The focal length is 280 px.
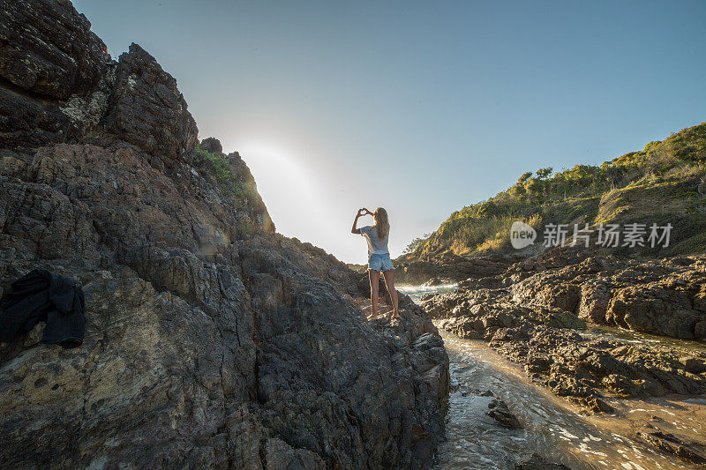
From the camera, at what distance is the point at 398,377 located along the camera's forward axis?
3.51 meters

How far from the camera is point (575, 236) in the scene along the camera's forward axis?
2294 centimetres

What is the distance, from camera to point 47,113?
4.45 metres

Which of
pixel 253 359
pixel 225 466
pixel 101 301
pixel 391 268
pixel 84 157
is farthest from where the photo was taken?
pixel 391 268

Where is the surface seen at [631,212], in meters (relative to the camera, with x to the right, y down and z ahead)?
(21.33, -1.69, 21.59)

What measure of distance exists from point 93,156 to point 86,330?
324cm

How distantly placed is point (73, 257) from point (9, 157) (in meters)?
1.84

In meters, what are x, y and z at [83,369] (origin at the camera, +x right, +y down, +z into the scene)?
(-1.97, 0.99, 2.06)

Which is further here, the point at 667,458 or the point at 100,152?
the point at 100,152

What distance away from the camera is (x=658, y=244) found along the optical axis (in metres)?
17.8

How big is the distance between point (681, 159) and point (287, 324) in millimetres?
52279

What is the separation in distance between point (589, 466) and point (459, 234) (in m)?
41.7

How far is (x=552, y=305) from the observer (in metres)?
10.9

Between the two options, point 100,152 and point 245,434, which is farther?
point 100,152

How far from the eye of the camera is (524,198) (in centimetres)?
4853

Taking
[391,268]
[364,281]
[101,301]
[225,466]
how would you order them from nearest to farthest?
[225,466]
[101,301]
[391,268]
[364,281]

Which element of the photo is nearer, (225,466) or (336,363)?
(225,466)

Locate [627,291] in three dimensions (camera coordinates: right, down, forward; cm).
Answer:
(848, 175, 872)

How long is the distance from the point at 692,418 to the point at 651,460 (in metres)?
1.56

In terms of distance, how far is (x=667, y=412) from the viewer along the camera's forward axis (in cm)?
397

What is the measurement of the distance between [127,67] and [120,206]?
3.85m

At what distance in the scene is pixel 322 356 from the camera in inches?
129

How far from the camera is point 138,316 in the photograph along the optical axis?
2527mm
